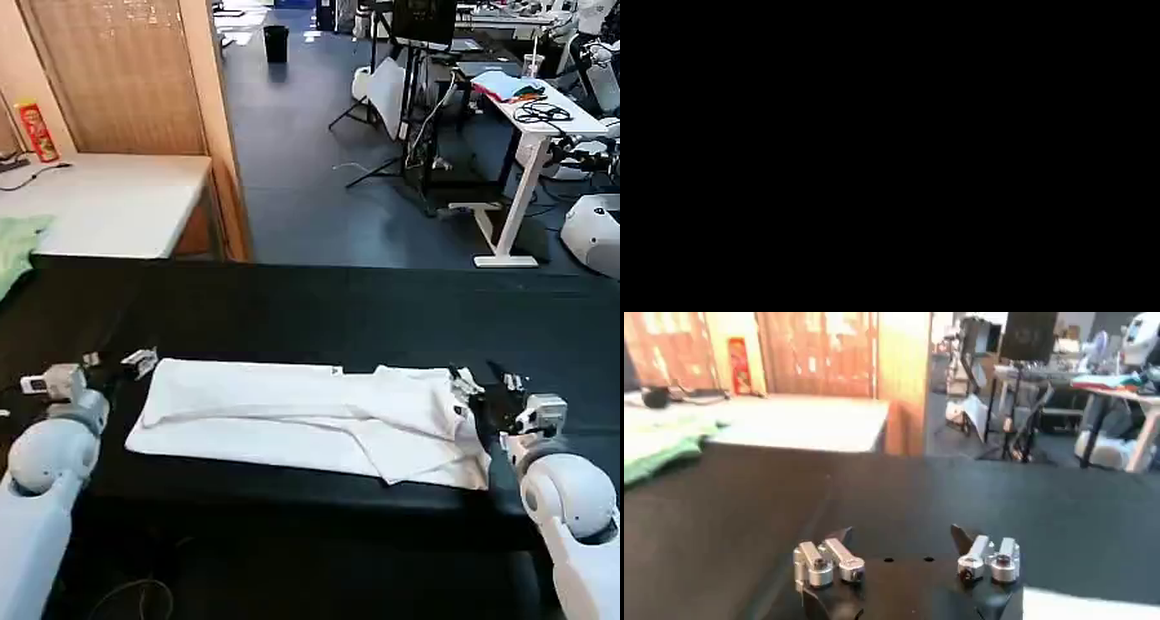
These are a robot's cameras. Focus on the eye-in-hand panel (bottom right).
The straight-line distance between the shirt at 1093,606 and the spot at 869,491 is 28 cm.
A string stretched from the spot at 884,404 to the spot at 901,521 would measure 72 cm.
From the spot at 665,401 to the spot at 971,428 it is 322 cm.
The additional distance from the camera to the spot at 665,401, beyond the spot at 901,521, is 51 cm.
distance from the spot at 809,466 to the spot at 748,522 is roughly 17 cm
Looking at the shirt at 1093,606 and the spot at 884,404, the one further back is the spot at 884,404.
